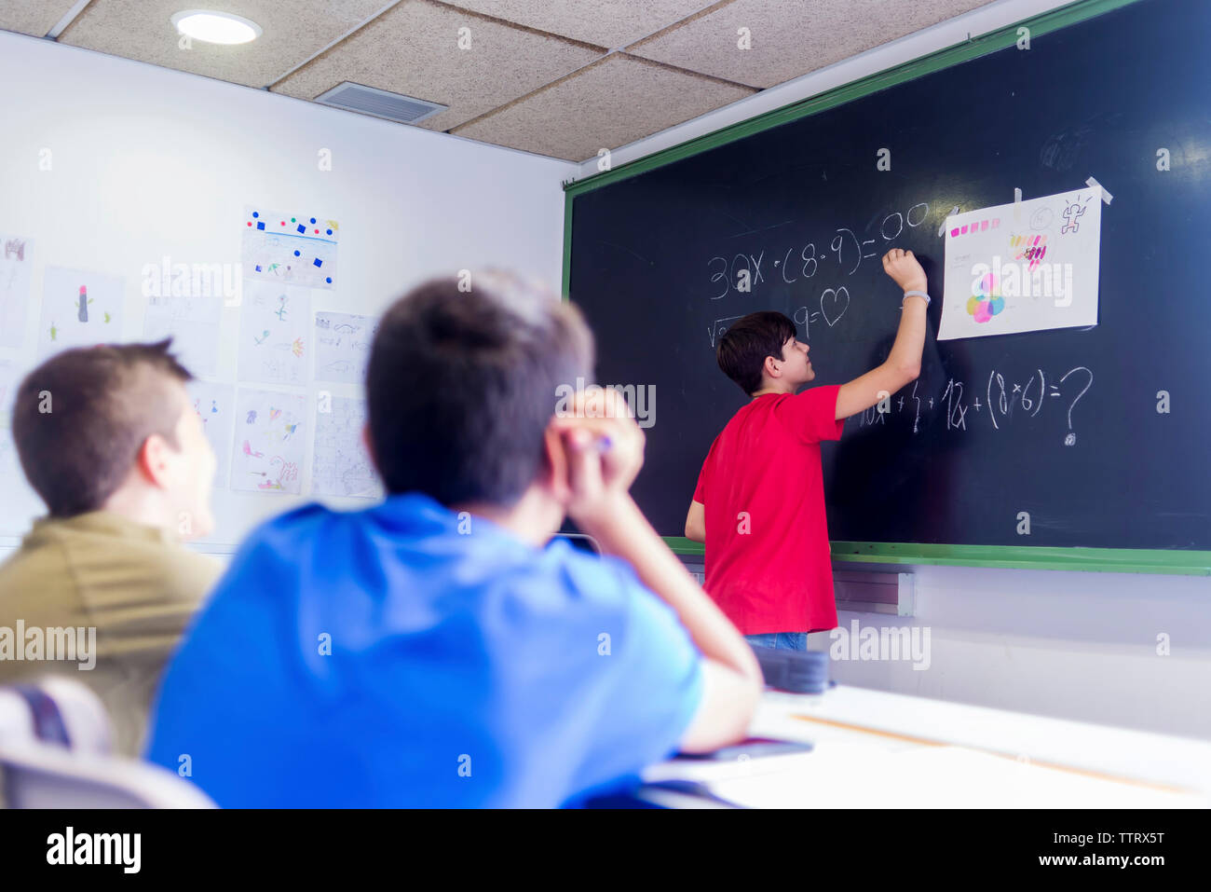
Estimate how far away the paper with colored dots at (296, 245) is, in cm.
395.1
